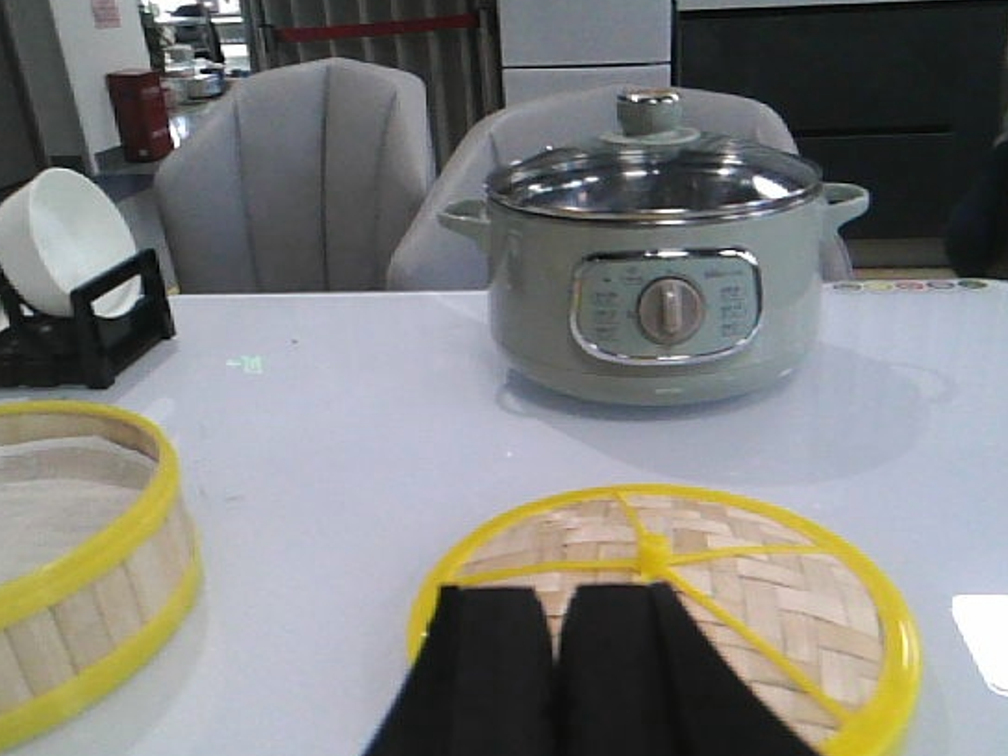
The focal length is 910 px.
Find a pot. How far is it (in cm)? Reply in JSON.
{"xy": [653, 251], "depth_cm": 55.9}
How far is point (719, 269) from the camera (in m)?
0.563
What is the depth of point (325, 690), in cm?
39.8
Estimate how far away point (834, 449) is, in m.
0.576
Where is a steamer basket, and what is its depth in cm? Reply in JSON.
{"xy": [56, 632], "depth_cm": 37.8}
